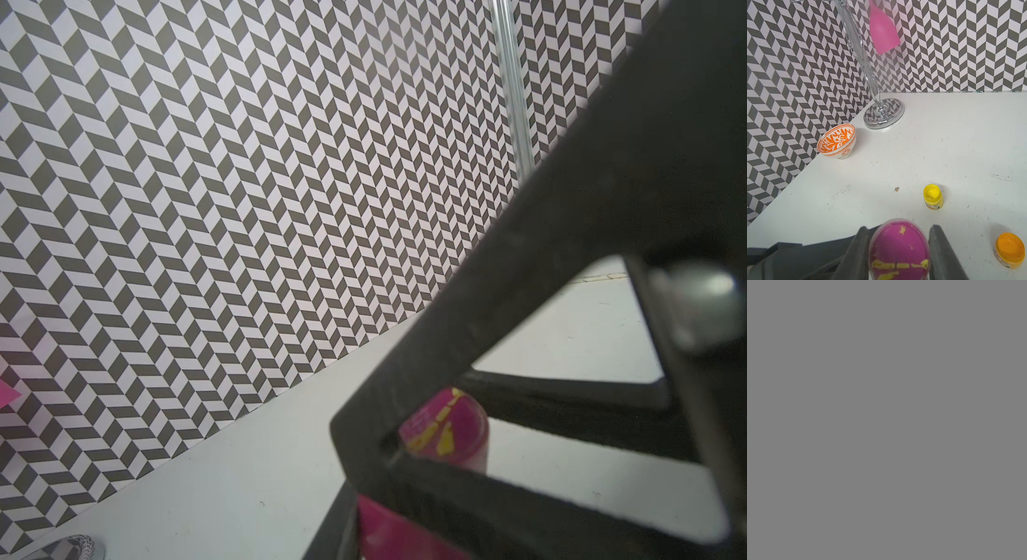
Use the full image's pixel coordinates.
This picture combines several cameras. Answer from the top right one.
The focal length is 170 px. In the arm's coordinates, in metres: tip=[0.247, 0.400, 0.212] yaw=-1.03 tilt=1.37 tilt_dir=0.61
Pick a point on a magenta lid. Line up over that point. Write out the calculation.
Magenta lid: at (898, 253)
Where the gripper would land: (897, 242)
Gap right in the image ~ -0.001 m
Gap up in the image ~ -0.005 m
Image right, in the arm's axes = (cos(yaw), sin(yaw)) = (cos(-1.03), sin(-1.03)) = (0.515, -0.857)
Image up, in the arm's axes = (-sin(yaw), cos(yaw)) = (0.857, 0.515)
Move = gap right * image right + gap up * image up = -0.001 * (0.515, -0.857) + (-0.005) * (0.857, 0.515) = (-0.005, -0.002) m
Target = tip + move = (0.247, 0.400) + (-0.005, -0.002) = (0.242, 0.398) m
Distance to move = sqrt((-0.005)**2 + (-0.002)**2) = 0.005 m
Lined up before moving (within 0.02 m)? 0.005 < 0.02, so yes
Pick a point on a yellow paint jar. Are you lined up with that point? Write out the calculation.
Yellow paint jar: at (932, 196)
Where the gripper would land: (897, 242)
Gap right in the image ~ 0.013 m
Gap up in the image ~ 0.134 m
Image right, in the arm's axes = (cos(yaw), sin(yaw)) = (cos(-1.03), sin(-1.03)) = (0.515, -0.857)
Image up, in the arm's axes = (-sin(yaw), cos(yaw)) = (0.857, 0.515)
Move = gap right * image right + gap up * image up = 0.013 * (0.515, -0.857) + 0.134 * (0.857, 0.515) = (0.122, 0.058) m
Target = tip + move = (0.247, 0.400) + (0.122, 0.058) = (0.369, 0.458) m
Distance to move = sqrt(0.122**2 + 0.058**2) = 0.135 m
Lined up (within 0.02 m)? 0.135 >= 0.02, so no
